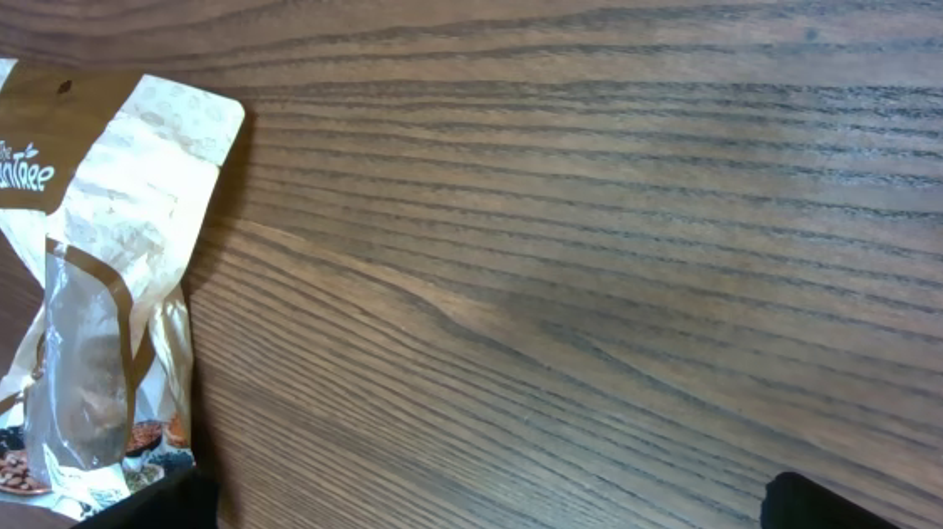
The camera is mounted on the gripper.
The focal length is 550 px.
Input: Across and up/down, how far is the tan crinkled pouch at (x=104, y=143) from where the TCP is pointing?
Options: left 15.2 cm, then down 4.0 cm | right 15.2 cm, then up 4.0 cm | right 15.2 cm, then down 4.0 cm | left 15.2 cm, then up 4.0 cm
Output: left 15.2 cm, then up 4.0 cm
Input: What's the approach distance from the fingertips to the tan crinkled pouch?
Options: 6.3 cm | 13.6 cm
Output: 13.6 cm
